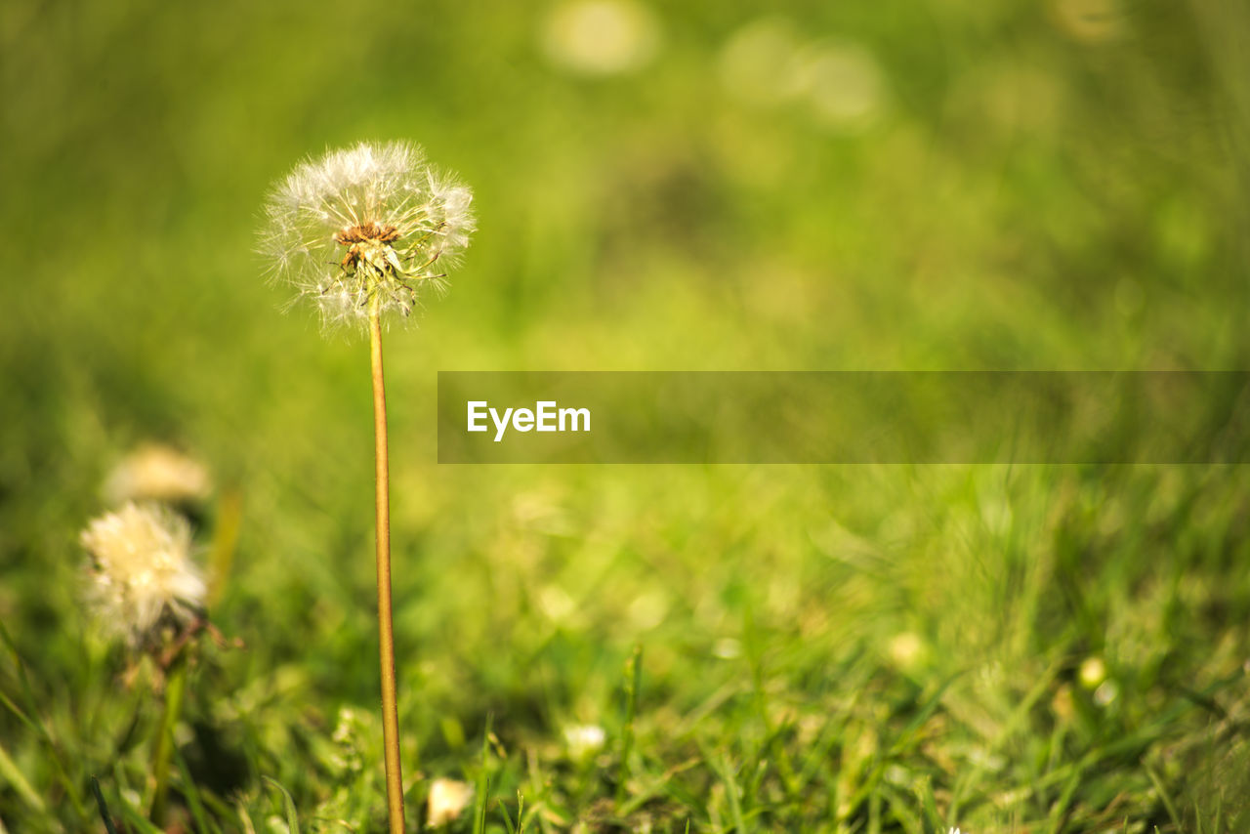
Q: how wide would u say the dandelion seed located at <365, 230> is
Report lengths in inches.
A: 1.6 in.
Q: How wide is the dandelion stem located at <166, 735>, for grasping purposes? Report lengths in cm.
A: 0.4 cm.
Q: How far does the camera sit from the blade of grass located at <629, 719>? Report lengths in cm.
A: 26.4 cm.
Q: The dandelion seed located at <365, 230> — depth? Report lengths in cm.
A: 20.6 cm.
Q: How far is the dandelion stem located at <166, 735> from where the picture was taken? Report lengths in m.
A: 0.254 m.
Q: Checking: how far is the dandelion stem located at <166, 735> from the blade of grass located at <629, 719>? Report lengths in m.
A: 0.102 m.
